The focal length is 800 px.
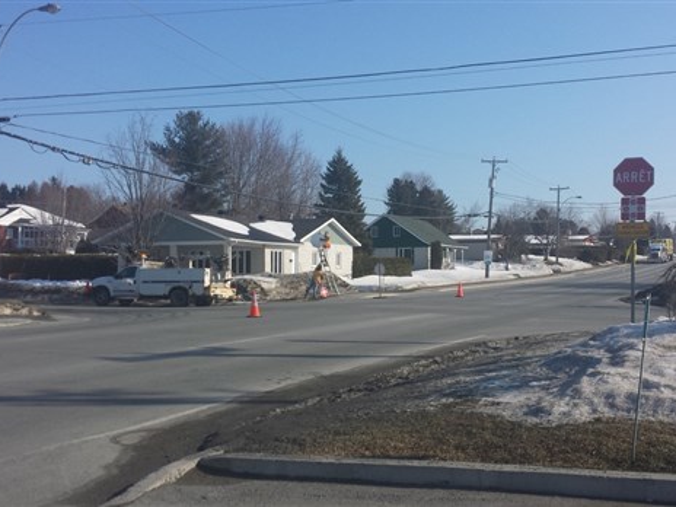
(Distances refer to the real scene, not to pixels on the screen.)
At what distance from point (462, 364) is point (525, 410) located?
5.11 metres

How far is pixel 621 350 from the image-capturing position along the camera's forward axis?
10273 millimetres

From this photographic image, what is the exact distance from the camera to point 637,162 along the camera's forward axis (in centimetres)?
1385

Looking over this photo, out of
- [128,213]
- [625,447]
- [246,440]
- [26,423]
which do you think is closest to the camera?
[625,447]

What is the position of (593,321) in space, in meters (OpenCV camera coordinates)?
(7.93, 2.10, 24.40)

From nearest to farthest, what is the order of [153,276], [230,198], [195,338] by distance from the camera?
[195,338] < [153,276] < [230,198]

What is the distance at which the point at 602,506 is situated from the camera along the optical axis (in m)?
5.90

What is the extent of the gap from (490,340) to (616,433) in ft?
38.7

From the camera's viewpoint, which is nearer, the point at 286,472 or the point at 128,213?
the point at 286,472

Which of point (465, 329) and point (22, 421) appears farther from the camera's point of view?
point (465, 329)

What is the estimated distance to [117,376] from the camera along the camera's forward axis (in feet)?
45.1

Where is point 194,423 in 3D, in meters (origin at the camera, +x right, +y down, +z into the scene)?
(-1.79, 2.13, 10.12)

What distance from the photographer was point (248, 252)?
175 feet

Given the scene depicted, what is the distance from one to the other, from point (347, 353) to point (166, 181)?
120 ft

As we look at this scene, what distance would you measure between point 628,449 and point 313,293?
35390 millimetres

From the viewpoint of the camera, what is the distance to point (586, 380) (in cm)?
880

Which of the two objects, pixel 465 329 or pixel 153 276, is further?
pixel 153 276

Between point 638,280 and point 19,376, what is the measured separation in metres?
58.6

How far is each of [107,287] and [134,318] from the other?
35.5 ft

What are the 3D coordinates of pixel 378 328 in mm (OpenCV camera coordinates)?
(1114, 2083, 22144)

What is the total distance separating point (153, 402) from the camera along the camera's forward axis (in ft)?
37.3

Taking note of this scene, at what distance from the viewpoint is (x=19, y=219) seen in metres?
81.5

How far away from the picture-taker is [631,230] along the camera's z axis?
1369cm
